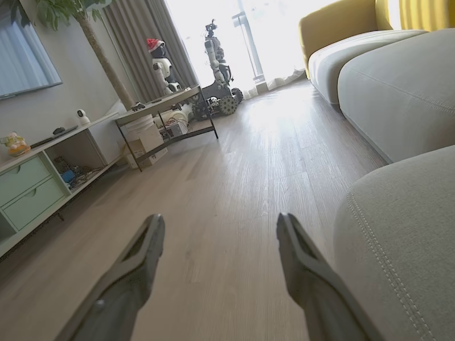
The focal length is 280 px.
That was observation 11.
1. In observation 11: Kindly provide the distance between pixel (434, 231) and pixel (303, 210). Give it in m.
0.8 meters
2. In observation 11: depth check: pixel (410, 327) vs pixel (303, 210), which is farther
pixel (303, 210)
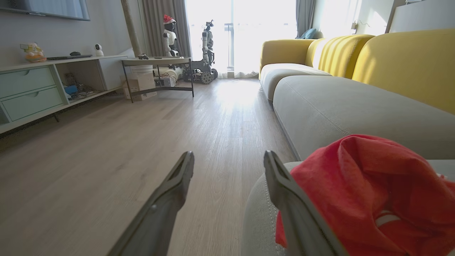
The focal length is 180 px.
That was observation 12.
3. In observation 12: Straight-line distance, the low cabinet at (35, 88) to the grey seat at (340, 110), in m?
1.9 meters
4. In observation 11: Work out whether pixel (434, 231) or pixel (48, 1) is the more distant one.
pixel (48, 1)
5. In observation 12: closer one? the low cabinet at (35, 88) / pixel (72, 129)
the low cabinet at (35, 88)
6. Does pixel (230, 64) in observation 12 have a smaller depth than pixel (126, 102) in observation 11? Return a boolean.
false
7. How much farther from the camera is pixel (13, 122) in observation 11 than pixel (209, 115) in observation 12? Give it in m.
0.3 meters
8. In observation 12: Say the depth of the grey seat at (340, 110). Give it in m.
0.7 meters
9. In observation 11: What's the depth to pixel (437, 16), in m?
1.5 meters
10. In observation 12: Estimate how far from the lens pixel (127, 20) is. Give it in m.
2.4 meters
